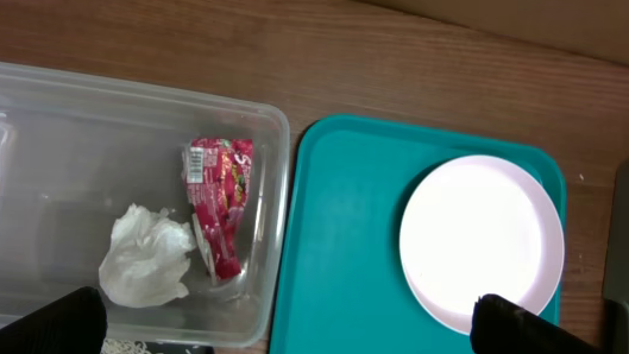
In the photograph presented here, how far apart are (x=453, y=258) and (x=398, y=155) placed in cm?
12.6

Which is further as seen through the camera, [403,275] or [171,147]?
[403,275]

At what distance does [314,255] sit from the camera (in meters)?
0.402

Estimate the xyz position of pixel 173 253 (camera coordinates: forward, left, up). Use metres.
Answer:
(0.337, 0.126, -0.068)

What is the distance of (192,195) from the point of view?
0.350 m

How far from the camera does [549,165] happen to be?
45.1 centimetres

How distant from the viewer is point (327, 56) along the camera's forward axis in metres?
0.429

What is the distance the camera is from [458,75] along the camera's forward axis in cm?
45.7

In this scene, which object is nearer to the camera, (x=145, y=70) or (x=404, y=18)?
(x=145, y=70)

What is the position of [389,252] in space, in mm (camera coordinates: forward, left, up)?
(418, -79, -80)

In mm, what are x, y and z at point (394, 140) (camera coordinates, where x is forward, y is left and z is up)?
(431, -87, 40)

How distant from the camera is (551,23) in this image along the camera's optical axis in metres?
0.432

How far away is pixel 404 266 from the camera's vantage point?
40.6 centimetres

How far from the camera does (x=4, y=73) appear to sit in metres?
0.268

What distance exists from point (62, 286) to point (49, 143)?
5.53 inches

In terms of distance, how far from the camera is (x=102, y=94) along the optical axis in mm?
295

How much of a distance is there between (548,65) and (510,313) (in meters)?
0.493

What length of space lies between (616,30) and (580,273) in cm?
27.1

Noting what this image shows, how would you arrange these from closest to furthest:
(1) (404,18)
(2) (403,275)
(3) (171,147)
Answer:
(3) (171,147) < (2) (403,275) < (1) (404,18)

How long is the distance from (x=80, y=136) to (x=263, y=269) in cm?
22.4

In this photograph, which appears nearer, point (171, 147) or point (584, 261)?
point (171, 147)

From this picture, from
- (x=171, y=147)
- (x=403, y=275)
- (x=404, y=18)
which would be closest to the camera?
(x=171, y=147)

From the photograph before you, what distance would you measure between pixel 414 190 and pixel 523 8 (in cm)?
22.0
